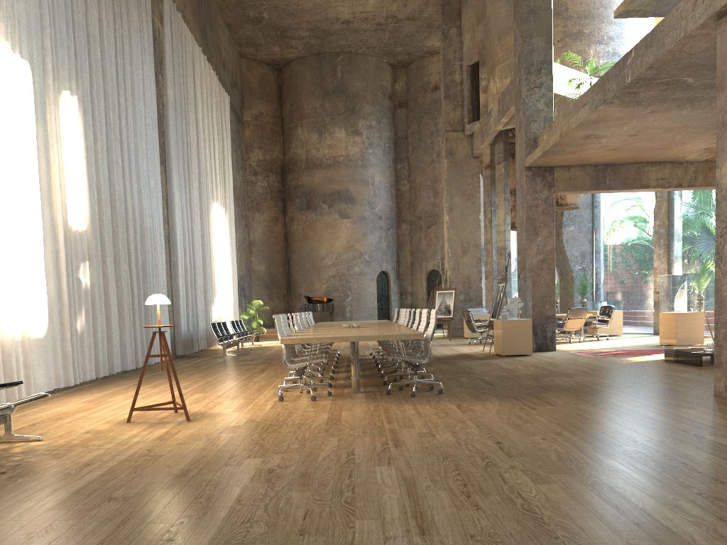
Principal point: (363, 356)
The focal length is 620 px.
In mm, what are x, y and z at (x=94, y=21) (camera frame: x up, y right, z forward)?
(5611, -4508, 10439)

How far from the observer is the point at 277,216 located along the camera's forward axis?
27359mm

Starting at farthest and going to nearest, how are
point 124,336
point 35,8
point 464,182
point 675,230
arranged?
point 675,230 → point 464,182 → point 124,336 → point 35,8

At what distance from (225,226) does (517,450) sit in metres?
17.7

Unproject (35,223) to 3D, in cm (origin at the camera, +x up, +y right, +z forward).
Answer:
(177, -434, 824)

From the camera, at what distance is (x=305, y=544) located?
9.38 feet

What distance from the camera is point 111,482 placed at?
13.3 feet

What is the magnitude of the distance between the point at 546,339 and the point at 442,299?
18.7 feet

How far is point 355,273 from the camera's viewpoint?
26404 millimetres

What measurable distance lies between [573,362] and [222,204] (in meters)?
13.6

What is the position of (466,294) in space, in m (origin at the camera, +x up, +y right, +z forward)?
(2.02, 3.32, 20.05)

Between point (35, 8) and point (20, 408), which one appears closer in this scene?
point (20, 408)

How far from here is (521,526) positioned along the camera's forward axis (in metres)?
2.99

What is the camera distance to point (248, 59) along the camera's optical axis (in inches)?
1023

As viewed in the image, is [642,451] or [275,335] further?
[275,335]

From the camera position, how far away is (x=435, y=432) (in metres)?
5.27

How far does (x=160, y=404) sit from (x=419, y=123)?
76.8ft

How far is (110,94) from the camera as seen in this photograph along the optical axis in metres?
10.8

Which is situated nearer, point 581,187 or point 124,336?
point 124,336

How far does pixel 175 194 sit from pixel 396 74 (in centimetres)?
1653

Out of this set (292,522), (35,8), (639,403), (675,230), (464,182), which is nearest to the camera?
(292,522)

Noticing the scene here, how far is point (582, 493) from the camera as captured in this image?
3.47 metres

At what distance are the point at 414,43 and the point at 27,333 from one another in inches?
870
